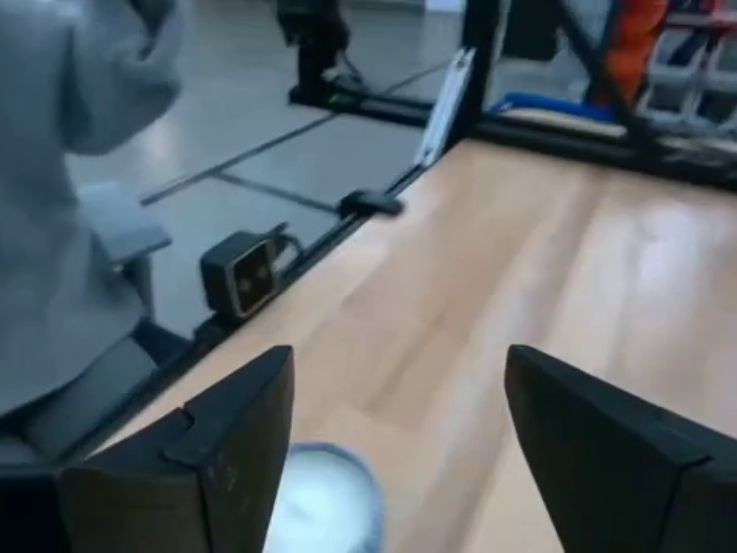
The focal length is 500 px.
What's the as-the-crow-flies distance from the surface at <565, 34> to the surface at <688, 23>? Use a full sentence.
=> Going straight from the surface at <565, 34> to the surface at <688, 23> covers 172.2 centimetres.
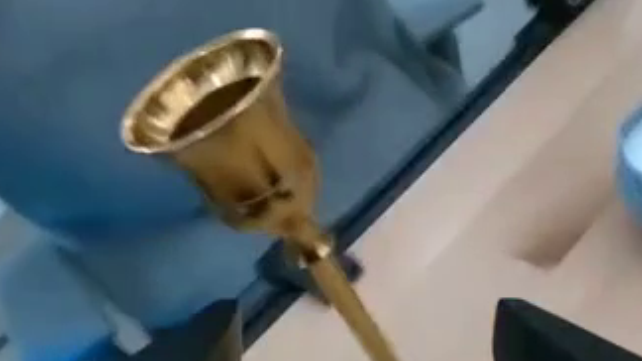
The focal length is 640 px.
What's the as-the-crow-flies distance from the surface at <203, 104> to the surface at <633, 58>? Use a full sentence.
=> Going straight from the surface at <203, 104> to the surface at <633, 58> covers 26.8 centimetres.
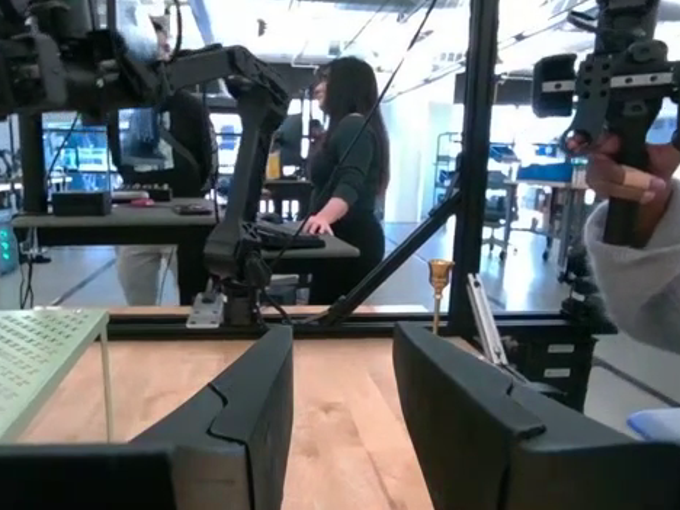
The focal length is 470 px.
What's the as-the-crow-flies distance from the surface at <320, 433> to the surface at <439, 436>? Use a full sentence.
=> Going straight from the surface at <320, 433> to the surface at <439, 436> covers 42.4 centimetres.
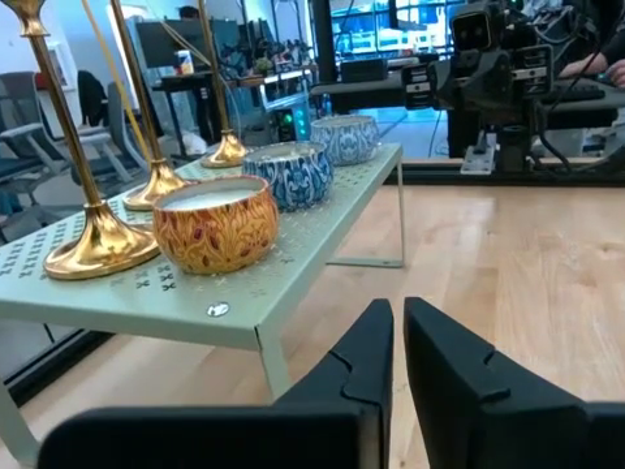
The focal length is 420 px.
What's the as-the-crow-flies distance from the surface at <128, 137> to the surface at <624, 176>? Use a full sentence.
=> Going straight from the surface at <128, 137> to the surface at <624, 176> covers 342.6 centimetres.
